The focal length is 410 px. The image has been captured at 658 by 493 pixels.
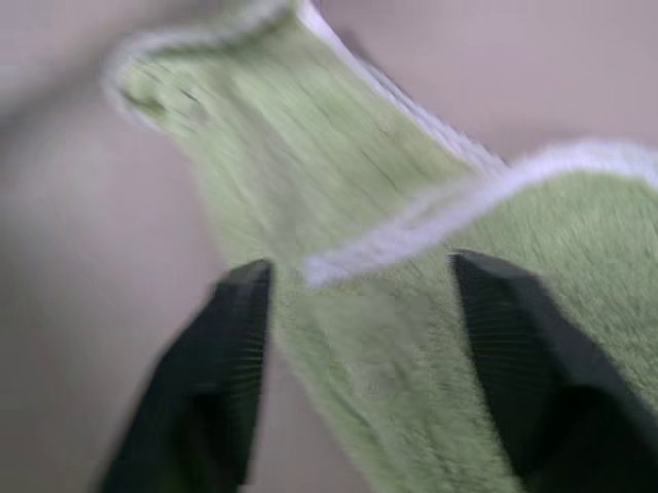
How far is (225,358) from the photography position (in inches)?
2.56

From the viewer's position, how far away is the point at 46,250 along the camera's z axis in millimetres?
198

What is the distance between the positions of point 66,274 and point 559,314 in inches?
7.88

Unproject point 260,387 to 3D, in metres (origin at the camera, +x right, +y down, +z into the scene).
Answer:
(-0.013, 0.028, 0.081)

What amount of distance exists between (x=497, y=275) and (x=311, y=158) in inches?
4.66

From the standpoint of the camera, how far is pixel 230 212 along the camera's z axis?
178 millimetres

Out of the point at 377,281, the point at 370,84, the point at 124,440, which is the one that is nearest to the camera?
the point at 124,440

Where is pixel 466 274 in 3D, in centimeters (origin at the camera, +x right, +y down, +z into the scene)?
(3.4, 0.7, 9.7)

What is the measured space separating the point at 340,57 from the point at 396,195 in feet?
0.32

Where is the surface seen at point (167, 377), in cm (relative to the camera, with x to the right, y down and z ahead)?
(-2.5, 2.1, 6.3)

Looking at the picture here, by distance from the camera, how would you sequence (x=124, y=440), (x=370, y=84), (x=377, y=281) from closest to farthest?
(x=124, y=440), (x=377, y=281), (x=370, y=84)

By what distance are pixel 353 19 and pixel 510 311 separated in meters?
0.22

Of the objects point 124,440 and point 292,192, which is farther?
point 292,192

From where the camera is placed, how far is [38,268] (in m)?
0.19

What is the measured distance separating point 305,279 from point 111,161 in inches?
5.39

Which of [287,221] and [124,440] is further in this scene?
[287,221]

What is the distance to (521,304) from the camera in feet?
0.23

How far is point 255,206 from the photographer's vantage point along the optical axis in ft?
0.57

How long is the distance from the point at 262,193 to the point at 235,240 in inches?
0.93

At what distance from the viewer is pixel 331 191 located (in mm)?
171

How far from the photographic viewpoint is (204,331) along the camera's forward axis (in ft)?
0.23

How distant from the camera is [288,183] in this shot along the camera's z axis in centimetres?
17.8

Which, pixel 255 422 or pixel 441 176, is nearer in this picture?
pixel 255 422
